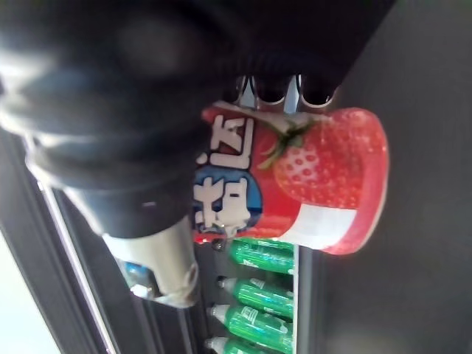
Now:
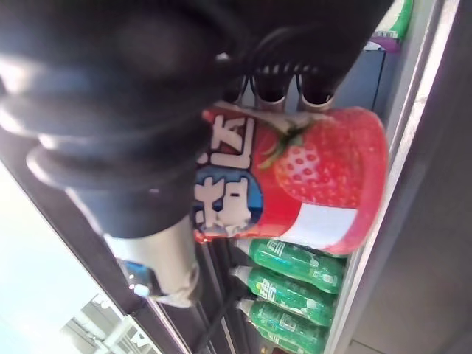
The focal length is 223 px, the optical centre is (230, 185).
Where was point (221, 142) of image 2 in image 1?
moved
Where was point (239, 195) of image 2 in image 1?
moved
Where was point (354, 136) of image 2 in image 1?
moved
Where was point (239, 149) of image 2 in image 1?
moved
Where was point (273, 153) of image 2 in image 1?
moved
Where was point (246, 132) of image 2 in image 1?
moved
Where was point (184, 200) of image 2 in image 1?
on the gripper
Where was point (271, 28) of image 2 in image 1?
on the gripper
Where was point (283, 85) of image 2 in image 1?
on the gripper
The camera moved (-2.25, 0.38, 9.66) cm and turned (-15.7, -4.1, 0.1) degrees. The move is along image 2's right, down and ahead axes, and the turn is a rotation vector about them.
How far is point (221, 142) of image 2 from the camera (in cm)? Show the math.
Same point in image 1: it moved, so can't triangulate
Depth by eye: about 8.4 cm
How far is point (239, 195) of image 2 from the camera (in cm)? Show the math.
Same point in image 1: it moved, so can't triangulate
Depth by eye: about 8.1 cm
